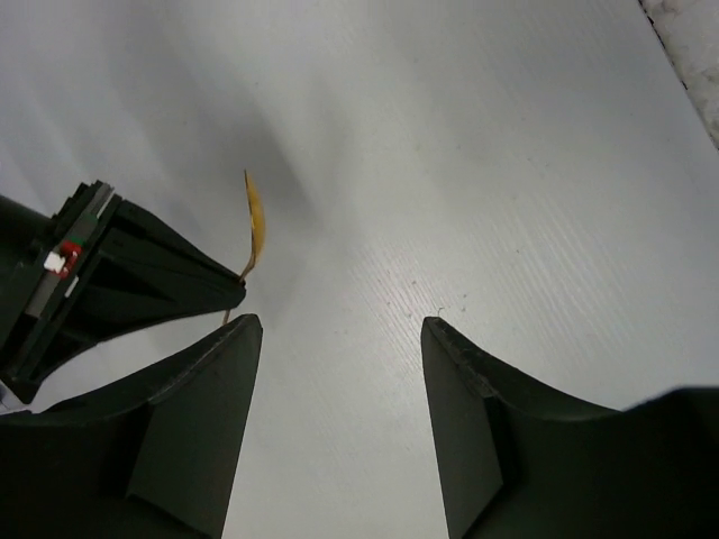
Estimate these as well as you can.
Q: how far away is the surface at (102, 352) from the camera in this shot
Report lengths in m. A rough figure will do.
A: About 0.42 meters
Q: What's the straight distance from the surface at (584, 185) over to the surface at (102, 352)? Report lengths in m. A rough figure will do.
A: About 0.44 meters
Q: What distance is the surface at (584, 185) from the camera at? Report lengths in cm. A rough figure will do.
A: About 27 centimeters
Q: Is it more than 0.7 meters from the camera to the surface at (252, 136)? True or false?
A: False
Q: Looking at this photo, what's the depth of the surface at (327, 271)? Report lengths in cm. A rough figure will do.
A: About 33 centimeters
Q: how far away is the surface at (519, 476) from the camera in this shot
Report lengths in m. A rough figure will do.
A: About 0.06 meters
